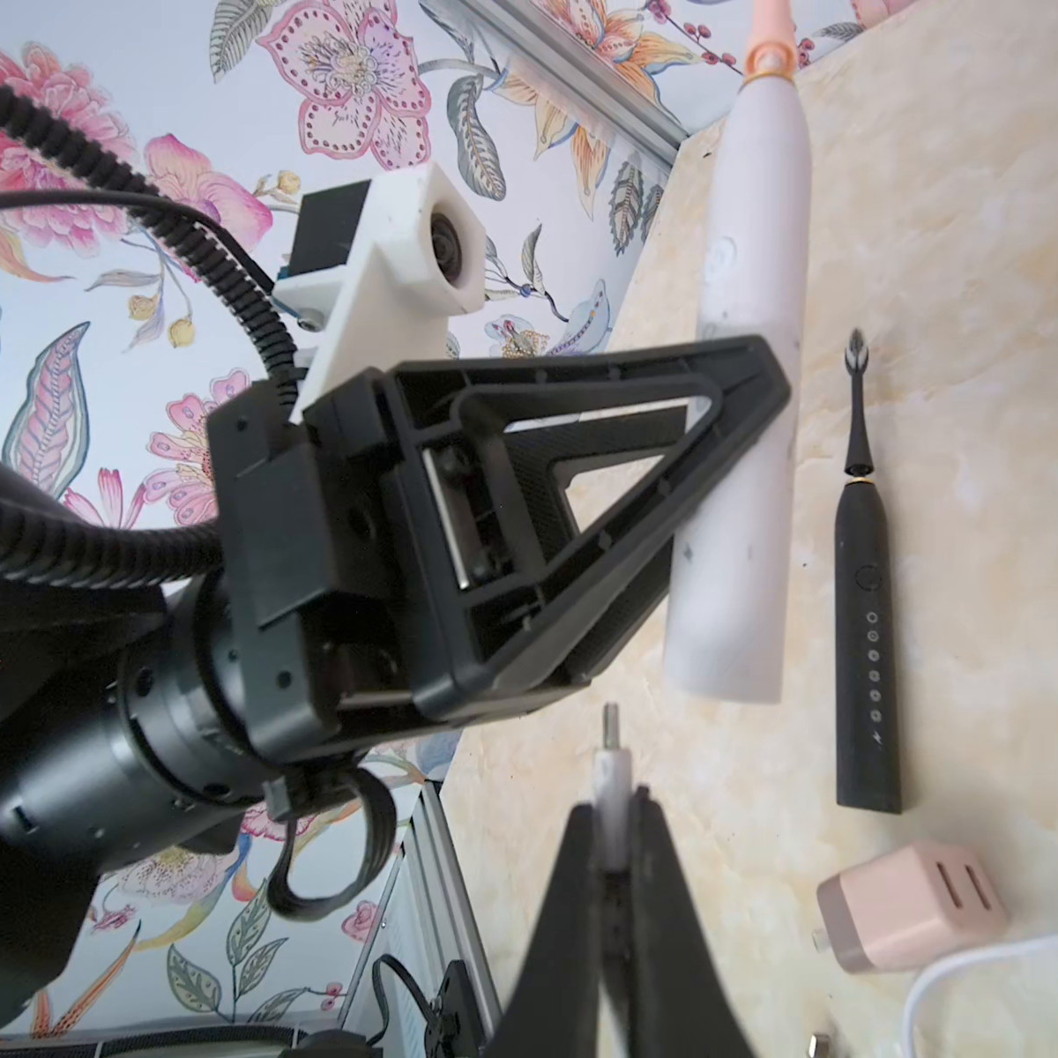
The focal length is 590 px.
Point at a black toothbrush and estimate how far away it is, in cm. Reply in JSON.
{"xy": [869, 622], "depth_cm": 25.1}
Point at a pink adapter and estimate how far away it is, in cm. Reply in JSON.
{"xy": [907, 900], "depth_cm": 19.0}
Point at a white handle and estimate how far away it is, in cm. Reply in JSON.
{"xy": [729, 600], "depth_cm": 10.9}
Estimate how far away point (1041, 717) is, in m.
0.207
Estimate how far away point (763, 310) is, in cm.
11.8
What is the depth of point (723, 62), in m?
0.524
